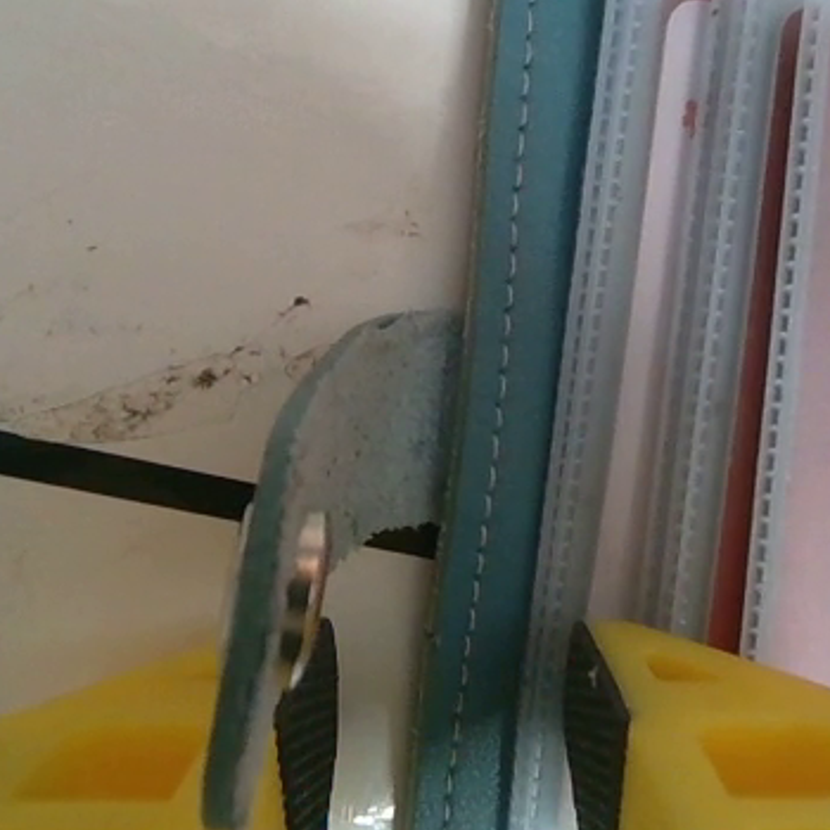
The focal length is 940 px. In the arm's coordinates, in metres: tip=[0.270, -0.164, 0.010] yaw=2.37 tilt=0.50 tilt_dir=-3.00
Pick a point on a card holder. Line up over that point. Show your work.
Card holder: pixel (492, 221)
Spot straight below the gripper: (453, 662)
Error right in the picture ~ 0.003 m
Error up in the picture ~ 0.044 m
Picture right, in the arm's axes = (cos(yaw), sin(yaw)) = (cos(2.37), sin(2.37)) = (-0.717, 0.697)
Picture up, in the arm's axes = (-sin(yaw), cos(yaw)) = (-0.697, -0.717)
Move = error right * picture right + error up * picture up = 0.003 * (-0.717, 0.697) + 0.044 * (-0.697, -0.717) = (-0.033, -0.029) m
Target = tip + move = (0.270, -0.164) + (-0.033, -0.029) = (0.237, -0.193) m
Length of the move = sqrt((-0.033)**2 + (-0.029)**2) = 0.044 m
Already lined up (within 0.02 m)? 0.044 >= 0.02, so no
